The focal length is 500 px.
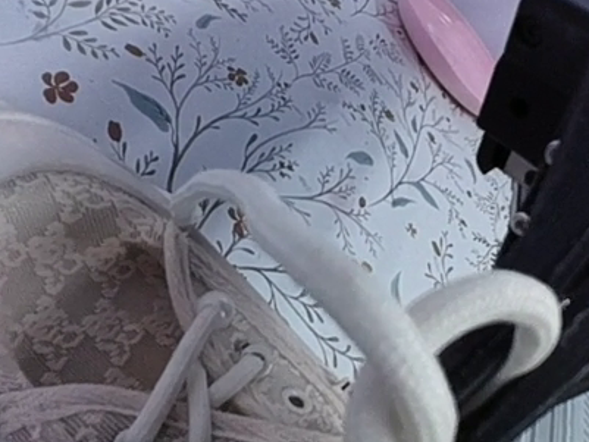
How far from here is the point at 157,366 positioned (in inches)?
5.00

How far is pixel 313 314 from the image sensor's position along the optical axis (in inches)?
8.67

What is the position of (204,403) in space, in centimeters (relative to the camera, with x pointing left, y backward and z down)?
(2.1, -10.6, 4.0)

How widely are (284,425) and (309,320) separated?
106 millimetres

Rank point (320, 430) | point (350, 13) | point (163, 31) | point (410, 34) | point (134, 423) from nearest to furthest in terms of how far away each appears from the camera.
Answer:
point (134, 423) → point (320, 430) → point (163, 31) → point (350, 13) → point (410, 34)

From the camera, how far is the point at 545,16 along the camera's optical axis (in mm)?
91

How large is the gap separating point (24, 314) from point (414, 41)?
44.4 centimetres

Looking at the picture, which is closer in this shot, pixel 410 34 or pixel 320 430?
pixel 320 430

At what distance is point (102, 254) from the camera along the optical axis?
4.98 inches

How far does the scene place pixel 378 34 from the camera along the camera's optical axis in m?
0.42

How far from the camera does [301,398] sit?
0.13 metres

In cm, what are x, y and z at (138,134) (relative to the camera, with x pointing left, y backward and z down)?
(6.5, -19.9, -3.5)

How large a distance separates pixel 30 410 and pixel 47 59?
0.15 metres

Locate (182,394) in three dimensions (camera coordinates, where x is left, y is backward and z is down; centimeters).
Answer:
(2.6, -10.6, 3.9)

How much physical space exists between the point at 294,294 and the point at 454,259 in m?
0.16

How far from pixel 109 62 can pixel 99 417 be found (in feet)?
0.53

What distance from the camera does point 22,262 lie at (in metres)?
0.10

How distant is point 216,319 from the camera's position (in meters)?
0.12

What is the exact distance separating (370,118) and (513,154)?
8.49 inches

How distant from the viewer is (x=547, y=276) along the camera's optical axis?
6.0 centimetres

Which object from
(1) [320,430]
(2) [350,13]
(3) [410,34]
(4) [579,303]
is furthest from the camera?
(3) [410,34]

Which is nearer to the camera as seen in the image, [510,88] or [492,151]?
[510,88]

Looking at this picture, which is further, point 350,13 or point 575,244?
point 350,13
